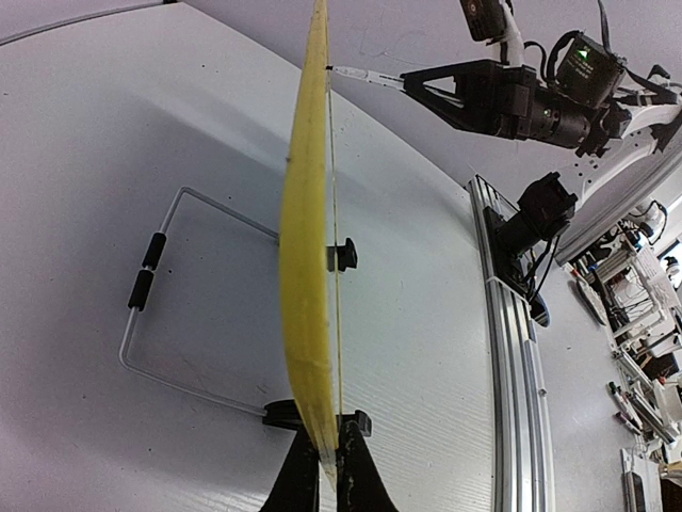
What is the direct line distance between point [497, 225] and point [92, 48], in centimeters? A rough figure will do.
Around 69 centimeters, point to point.
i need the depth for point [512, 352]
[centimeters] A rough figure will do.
40 centimeters.
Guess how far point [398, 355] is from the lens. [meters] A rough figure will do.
It's 0.31 meters away.
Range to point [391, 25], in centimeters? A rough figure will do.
It's 55 centimeters away.
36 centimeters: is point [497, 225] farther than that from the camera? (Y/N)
Y.
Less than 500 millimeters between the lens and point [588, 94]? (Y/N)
Y.
